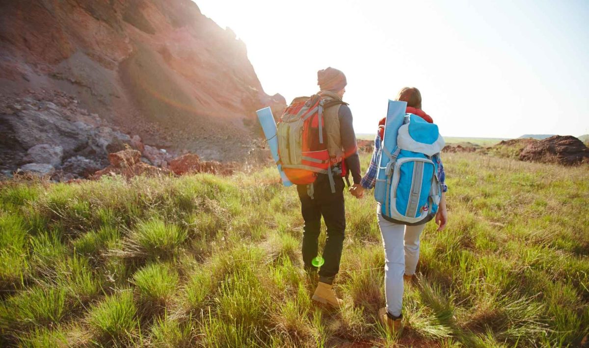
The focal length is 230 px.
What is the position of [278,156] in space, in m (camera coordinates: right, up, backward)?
(-0.16, 0.17, -2.19)

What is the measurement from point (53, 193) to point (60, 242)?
133cm

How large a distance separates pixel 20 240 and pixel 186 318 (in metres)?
2.48

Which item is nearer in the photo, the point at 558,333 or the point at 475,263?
the point at 558,333

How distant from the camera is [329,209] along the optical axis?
207 cm

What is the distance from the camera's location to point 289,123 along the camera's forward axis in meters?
2.06

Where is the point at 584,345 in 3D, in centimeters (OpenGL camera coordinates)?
(188, -111, -147)

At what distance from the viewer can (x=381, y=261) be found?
2518mm

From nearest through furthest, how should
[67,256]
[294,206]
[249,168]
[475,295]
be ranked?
[475,295]
[67,256]
[294,206]
[249,168]

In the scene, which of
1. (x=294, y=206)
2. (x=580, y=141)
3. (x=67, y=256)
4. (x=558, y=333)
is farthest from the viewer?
(x=580, y=141)

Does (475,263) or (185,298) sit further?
(475,263)

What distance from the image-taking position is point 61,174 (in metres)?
7.29

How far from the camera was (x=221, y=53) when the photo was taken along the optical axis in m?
28.6

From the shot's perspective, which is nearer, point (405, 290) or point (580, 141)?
point (405, 290)

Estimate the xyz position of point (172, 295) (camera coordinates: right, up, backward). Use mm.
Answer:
(-1125, -1116, -2094)

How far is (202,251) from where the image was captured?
286 centimetres

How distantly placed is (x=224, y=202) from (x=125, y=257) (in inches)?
64.3

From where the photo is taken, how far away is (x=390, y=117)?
1.67 m

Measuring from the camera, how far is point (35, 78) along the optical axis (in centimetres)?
1170

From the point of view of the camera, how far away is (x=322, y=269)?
207 centimetres

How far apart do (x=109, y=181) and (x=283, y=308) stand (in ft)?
14.1

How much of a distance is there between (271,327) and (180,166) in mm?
7944

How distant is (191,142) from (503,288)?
58.3 feet
